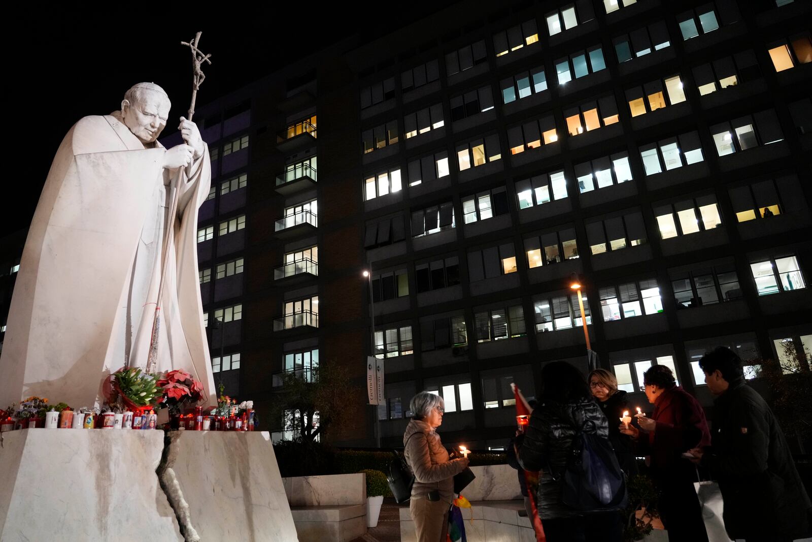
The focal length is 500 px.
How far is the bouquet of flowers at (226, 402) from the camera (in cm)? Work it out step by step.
Edge pixels: (220, 389), (220, 416)
Real size ≈ 34.4 cm
Apparent size = 416 - 389 = 27 px
Depth = focal length × real size / apparent size = 500 × 34.4 / 27 = 637.0 cm
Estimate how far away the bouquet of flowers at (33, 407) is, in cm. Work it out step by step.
Edge pixels: (15, 410), (49, 408)
Real size ≈ 30.7 cm
Apparent size = √((49 - 15)² + (410 - 408)²) = 34 px
Depth = focal length × real size / apparent size = 500 × 30.7 / 34 = 451.5 cm
